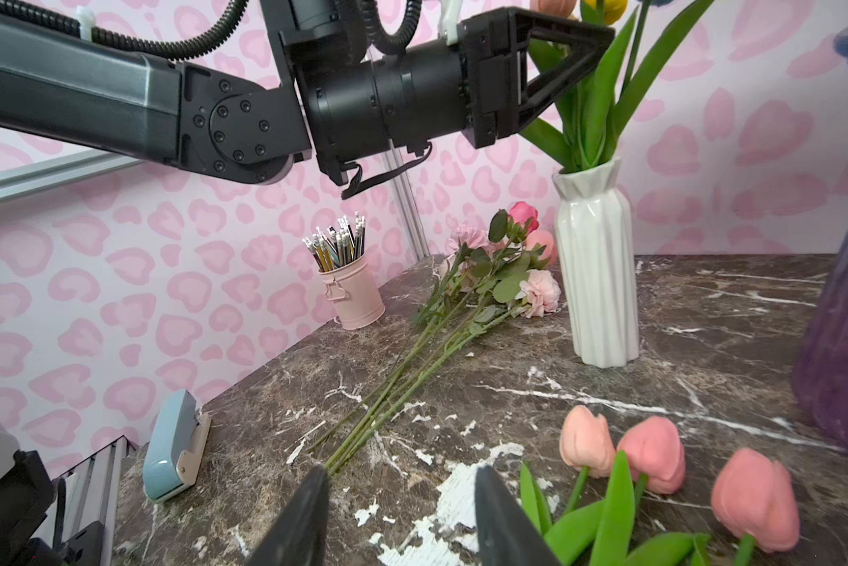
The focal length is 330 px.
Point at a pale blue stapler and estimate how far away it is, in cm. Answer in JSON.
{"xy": [171, 449], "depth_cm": 38.9}
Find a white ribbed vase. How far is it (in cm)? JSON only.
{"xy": [597, 267], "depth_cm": 29.0}
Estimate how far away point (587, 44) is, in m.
0.215
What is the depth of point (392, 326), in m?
0.577
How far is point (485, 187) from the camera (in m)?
0.694
